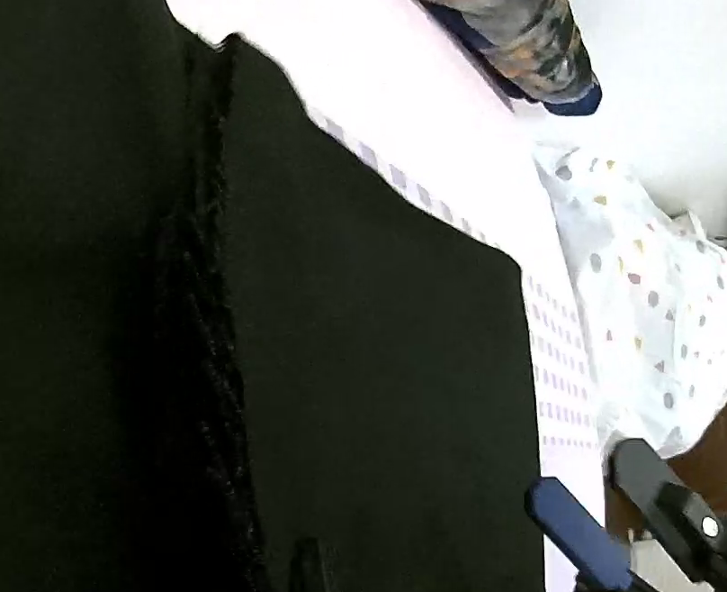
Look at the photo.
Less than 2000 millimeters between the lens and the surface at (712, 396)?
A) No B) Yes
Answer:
B)
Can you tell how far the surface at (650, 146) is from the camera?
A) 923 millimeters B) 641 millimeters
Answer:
A)
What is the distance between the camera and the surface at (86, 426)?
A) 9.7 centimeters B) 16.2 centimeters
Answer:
A)
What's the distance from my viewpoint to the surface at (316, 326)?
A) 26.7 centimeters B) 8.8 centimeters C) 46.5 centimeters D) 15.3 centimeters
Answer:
D)
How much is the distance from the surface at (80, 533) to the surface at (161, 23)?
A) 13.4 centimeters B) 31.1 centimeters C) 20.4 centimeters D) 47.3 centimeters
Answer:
A)
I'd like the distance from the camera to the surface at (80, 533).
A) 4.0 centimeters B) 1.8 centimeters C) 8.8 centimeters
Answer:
C)
